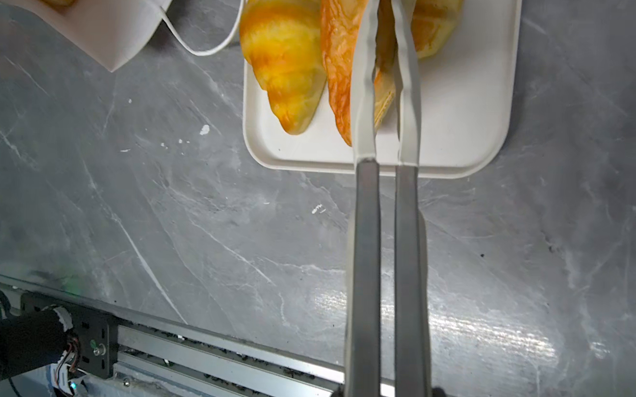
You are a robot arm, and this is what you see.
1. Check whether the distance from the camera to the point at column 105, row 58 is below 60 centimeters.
yes
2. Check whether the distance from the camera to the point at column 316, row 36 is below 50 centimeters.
yes
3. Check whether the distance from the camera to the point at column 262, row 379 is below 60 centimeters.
yes
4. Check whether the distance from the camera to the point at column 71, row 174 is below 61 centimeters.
yes
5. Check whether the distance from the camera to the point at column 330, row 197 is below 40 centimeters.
yes
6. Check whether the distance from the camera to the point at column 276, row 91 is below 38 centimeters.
yes
